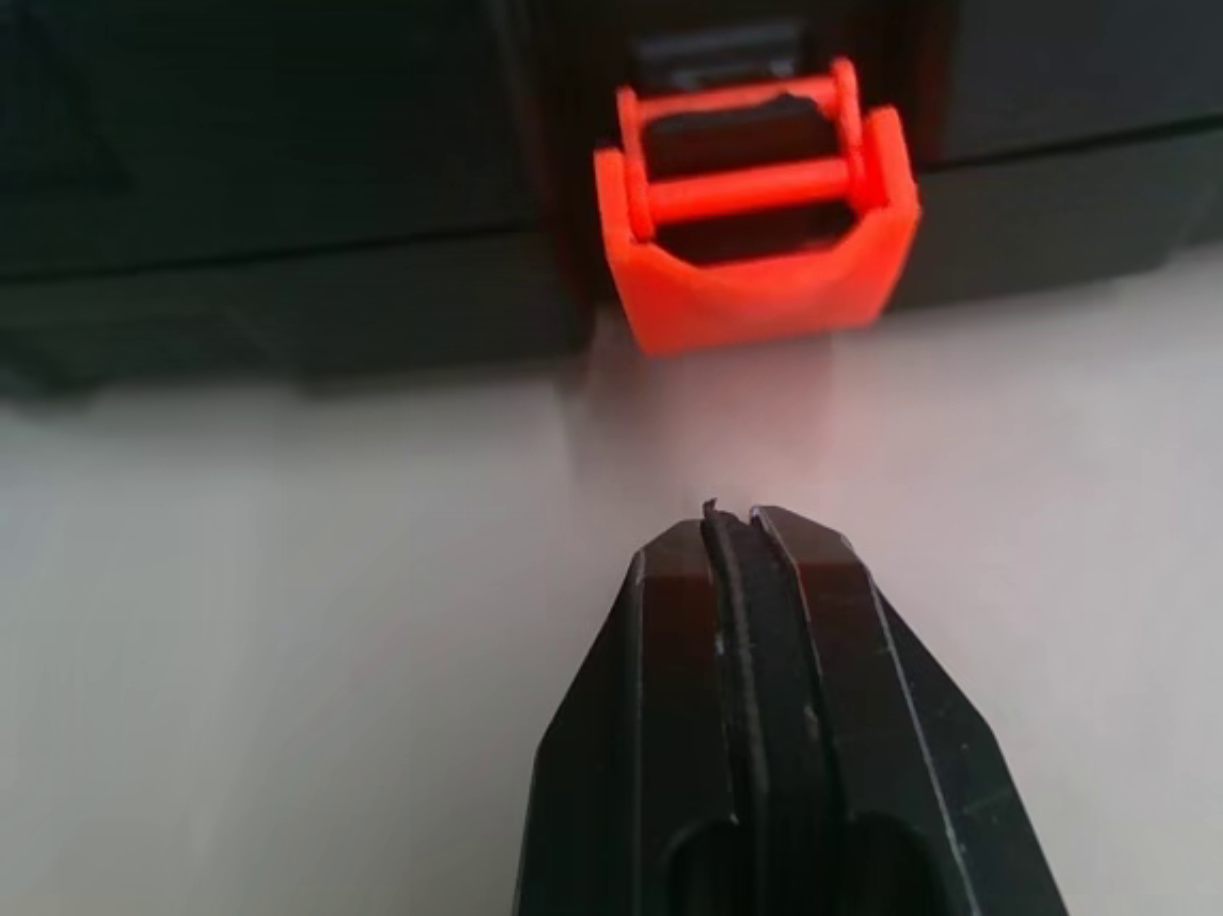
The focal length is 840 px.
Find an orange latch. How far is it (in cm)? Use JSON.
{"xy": [686, 306], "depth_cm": 8.0}
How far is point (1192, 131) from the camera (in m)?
0.085
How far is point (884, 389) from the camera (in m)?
0.109
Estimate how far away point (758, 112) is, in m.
0.078
